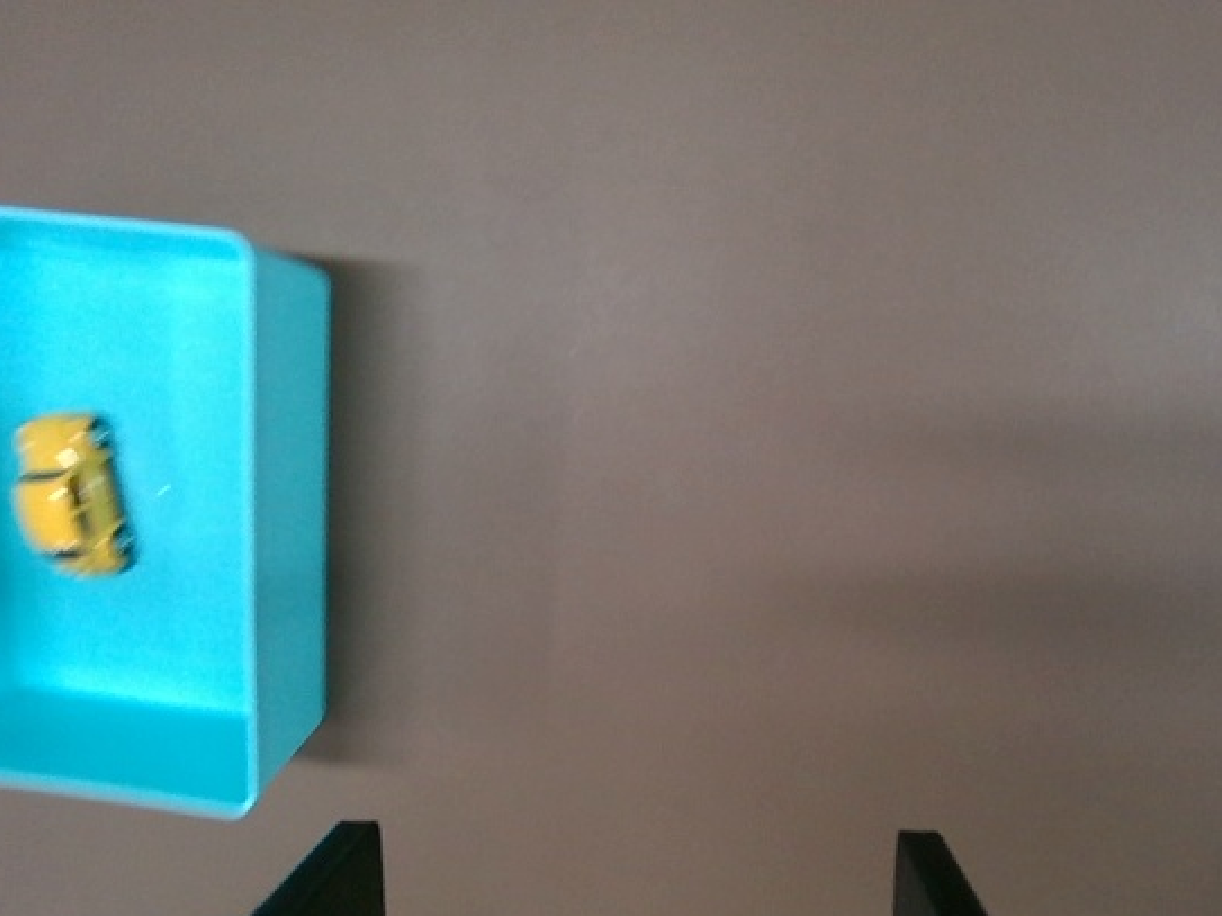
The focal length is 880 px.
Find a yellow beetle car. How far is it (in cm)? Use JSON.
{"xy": [66, 494], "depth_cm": 53.2}
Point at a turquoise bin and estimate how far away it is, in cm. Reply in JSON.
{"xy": [160, 685], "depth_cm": 59.2}
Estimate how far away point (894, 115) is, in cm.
48.3
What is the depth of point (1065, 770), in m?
0.558
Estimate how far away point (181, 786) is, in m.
0.507
